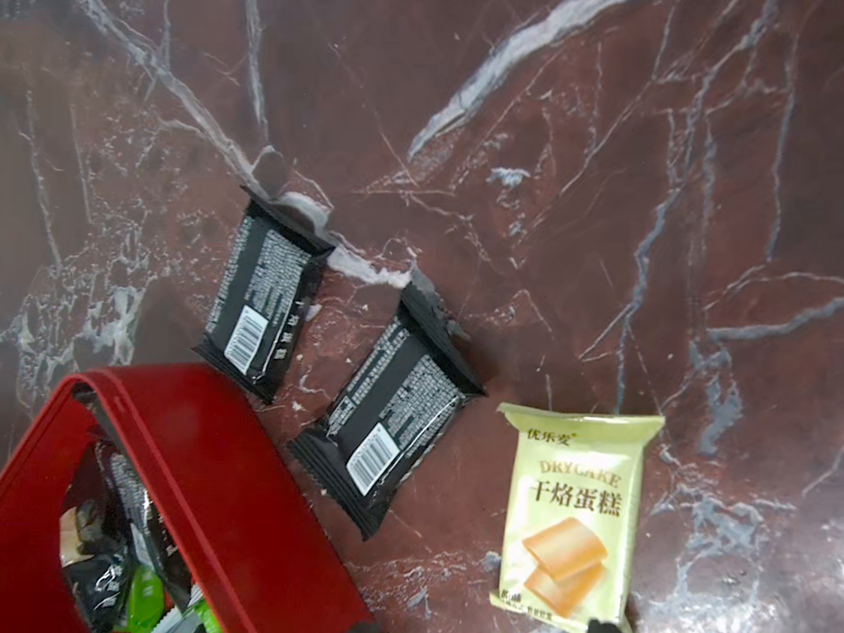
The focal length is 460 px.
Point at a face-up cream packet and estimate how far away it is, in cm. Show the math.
Pixel: (575, 517)
Endpoints: (563, 629), (581, 414)
Span in pixels = √((581 − 563)² + (629 − 414)²) = 216 px
Real span ≈ 7.1 cm
Distance = focal length × real span ÷ span in pixels = 460 × 7.1 ÷ 216 = 15.1 cm
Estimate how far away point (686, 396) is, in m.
0.157
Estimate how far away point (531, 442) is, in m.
0.164
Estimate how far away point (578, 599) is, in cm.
16.1
